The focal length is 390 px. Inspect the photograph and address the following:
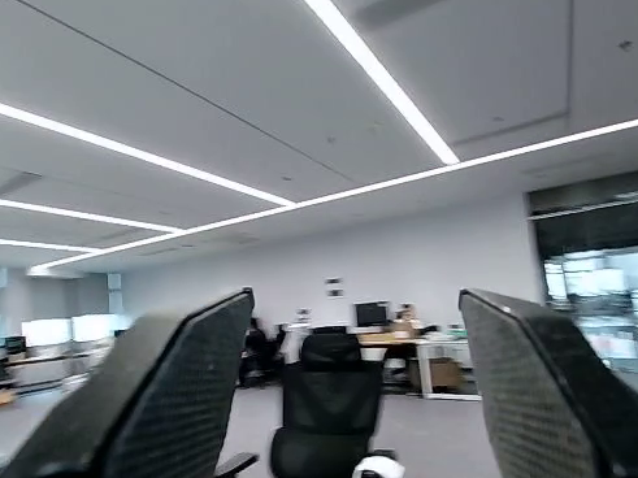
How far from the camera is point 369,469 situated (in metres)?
1.095

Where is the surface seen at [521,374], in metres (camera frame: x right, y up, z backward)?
(0.035, -0.024, -0.064)

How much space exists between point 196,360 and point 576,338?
2.60 inches

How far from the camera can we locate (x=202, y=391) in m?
0.073

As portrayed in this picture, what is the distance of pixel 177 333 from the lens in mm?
68

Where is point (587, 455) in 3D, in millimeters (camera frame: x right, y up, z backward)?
(35, -28, -47)

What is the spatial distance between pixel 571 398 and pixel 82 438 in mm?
67

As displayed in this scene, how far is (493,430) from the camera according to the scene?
0.253 ft

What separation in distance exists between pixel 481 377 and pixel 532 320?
2.4cm

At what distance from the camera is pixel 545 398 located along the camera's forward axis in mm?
57

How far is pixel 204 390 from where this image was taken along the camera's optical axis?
2.94 inches

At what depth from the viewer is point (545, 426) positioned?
0.057 m

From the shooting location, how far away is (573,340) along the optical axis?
6.1 centimetres

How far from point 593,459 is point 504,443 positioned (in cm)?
2.7

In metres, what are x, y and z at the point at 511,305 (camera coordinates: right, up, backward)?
(0.038, -0.013, -0.074)

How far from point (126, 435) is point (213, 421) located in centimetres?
2.8

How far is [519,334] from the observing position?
66 mm
